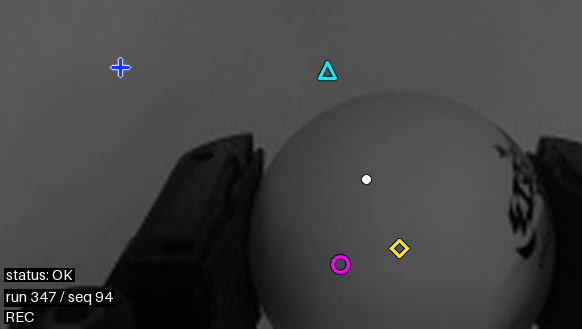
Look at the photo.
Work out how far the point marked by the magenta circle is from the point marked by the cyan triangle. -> Roughly 17.7 centimetres.
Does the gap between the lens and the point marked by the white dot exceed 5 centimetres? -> Yes.
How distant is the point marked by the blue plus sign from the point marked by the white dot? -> Roughly 19.4 centimetres.
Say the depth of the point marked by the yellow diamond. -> Roughly 7.3 centimetres.
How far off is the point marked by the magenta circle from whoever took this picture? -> Roughly 7.6 centimetres.
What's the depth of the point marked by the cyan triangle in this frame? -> Roughly 24.7 centimetres.
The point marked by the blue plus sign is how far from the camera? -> Roughly 25.3 centimetres.
